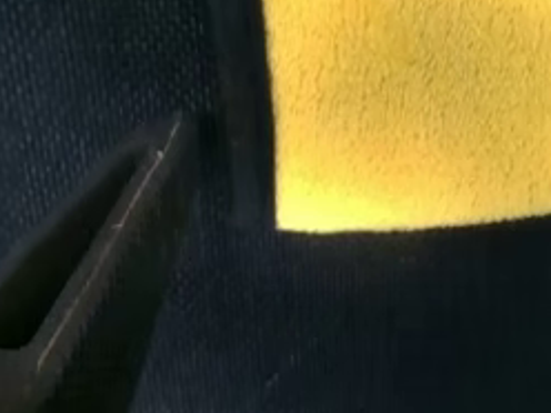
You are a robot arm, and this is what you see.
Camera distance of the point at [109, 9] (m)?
0.127 m

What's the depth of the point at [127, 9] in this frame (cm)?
12.7 cm

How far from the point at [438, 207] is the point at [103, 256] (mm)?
69 mm

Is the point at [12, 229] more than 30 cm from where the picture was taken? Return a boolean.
false

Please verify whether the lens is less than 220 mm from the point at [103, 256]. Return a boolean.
true

